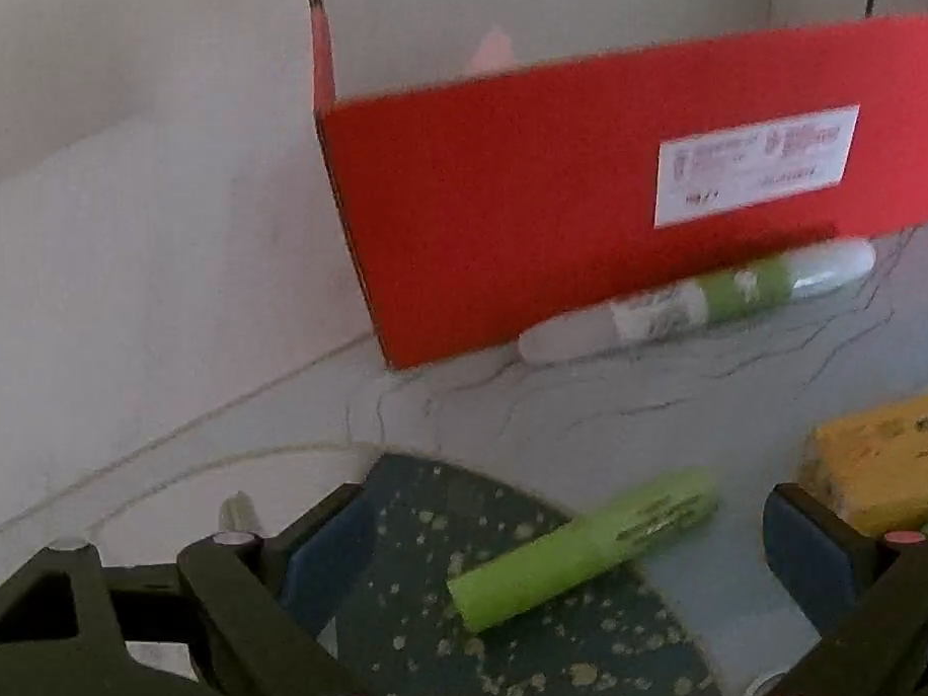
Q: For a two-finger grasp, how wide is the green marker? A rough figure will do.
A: About 17mm
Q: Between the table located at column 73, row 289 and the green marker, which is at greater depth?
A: The table
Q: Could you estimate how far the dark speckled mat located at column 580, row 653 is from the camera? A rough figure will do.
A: About 184mm
